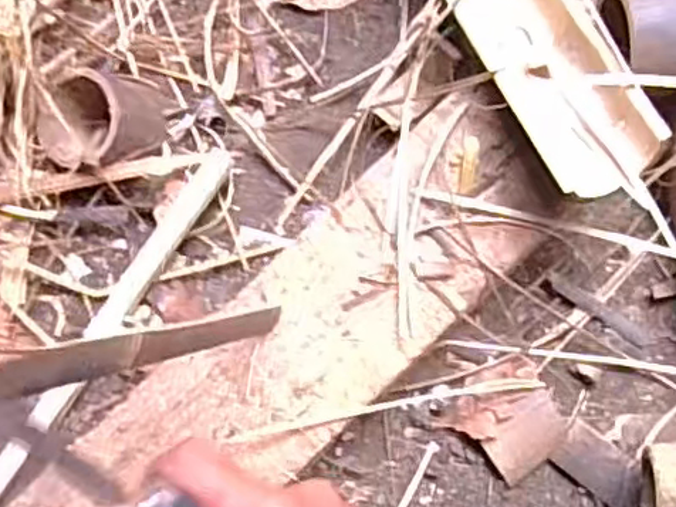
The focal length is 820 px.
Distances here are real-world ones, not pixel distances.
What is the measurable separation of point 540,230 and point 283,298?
0.184 m

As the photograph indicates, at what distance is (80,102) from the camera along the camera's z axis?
0.674 metres

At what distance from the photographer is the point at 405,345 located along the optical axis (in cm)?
55.9

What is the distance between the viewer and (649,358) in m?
0.579

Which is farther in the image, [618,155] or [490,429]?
[490,429]

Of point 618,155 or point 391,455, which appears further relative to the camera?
point 391,455

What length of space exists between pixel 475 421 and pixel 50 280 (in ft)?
1.098

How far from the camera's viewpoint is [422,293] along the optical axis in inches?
21.96

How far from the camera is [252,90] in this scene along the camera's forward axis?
667 millimetres

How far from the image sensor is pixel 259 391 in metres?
0.571

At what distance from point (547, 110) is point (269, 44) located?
255 millimetres

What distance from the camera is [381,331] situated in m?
0.565

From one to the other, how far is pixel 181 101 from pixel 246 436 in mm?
272

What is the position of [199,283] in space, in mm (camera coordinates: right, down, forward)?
(-100, 23, 641)

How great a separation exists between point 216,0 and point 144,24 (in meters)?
0.060

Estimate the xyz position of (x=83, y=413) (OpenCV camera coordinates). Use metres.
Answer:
(-0.182, 0.118, 0.636)

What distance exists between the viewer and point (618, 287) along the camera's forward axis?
22.95 inches

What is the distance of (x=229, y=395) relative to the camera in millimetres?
580

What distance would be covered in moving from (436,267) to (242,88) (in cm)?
22.5

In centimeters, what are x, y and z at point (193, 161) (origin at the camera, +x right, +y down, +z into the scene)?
(-10.3, -6.9, 63.8)
